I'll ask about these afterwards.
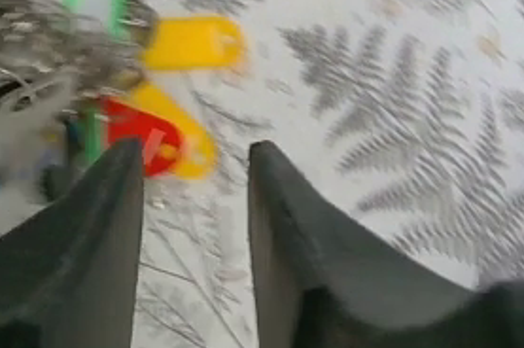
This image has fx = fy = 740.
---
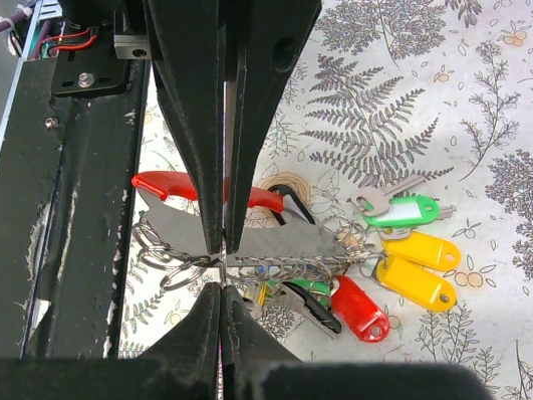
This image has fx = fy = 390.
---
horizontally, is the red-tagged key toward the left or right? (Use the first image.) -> Left.
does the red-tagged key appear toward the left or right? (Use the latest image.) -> Right.
